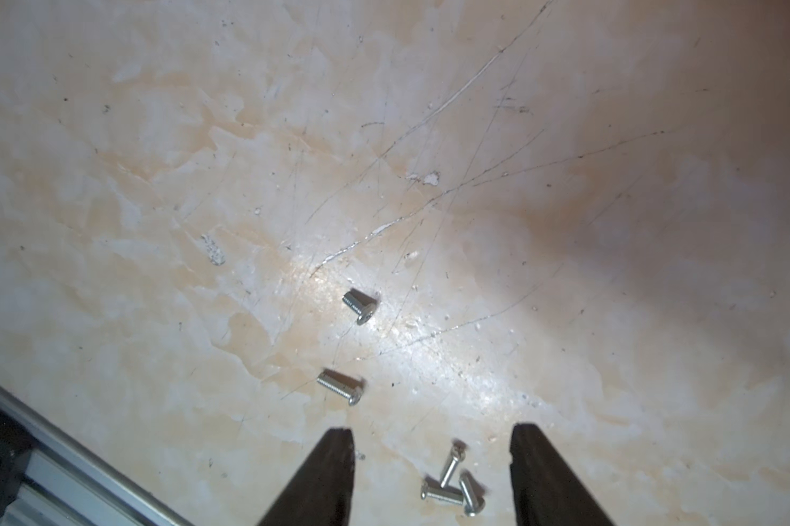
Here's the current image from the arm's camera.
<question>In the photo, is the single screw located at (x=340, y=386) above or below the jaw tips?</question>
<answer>Above</answer>
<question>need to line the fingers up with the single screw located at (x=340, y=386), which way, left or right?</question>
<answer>Left</answer>
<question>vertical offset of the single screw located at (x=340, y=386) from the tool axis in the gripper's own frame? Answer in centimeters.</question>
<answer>Down 5.0cm</answer>
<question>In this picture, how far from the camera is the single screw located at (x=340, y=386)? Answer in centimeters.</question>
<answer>Approx. 18.2cm</answer>
